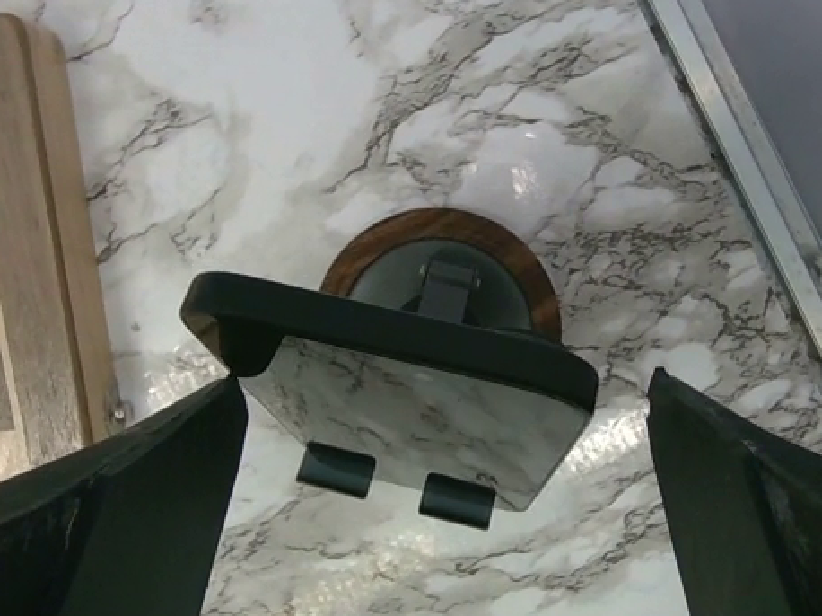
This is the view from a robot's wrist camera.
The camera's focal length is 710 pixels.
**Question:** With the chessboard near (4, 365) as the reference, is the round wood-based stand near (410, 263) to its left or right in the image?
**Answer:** Right.

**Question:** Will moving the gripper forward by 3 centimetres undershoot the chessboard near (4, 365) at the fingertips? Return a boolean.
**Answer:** True

